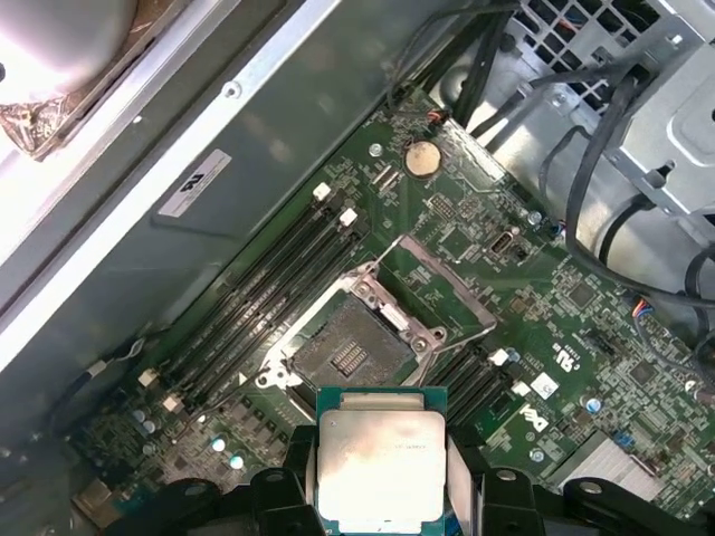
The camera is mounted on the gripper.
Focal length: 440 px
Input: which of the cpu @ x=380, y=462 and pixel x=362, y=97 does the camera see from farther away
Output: pixel x=362, y=97
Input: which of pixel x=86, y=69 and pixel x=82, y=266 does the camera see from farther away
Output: pixel x=86, y=69
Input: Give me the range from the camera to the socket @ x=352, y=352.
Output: about 26.4 centimetres
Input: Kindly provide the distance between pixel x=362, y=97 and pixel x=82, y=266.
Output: about 16.5 centimetres
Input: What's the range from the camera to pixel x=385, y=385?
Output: about 26.4 centimetres
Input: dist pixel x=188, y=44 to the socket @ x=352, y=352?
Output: about 22.4 centimetres
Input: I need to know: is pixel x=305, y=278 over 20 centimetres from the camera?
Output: yep
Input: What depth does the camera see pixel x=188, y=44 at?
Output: about 28.5 centimetres
